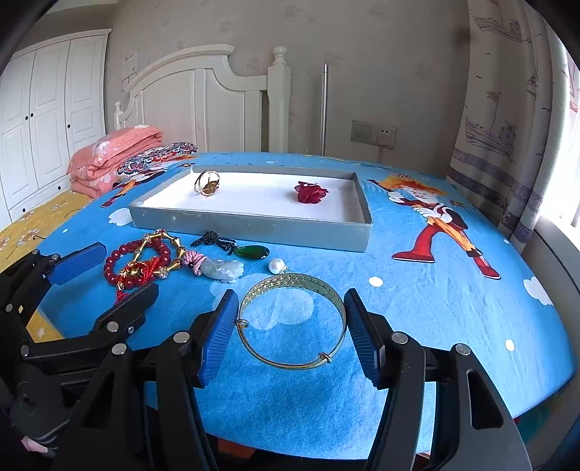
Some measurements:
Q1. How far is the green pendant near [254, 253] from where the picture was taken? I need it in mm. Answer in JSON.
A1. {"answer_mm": 202}

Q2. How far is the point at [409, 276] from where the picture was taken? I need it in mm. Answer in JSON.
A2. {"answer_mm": 184}

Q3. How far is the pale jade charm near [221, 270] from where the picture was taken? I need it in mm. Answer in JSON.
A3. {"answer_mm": 173}

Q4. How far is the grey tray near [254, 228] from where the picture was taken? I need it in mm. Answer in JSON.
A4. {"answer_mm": 215}

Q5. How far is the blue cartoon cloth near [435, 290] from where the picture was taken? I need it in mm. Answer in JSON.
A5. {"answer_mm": 167}

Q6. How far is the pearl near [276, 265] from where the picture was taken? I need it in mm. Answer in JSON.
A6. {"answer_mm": 182}

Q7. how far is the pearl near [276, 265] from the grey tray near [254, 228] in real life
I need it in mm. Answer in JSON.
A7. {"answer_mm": 51}

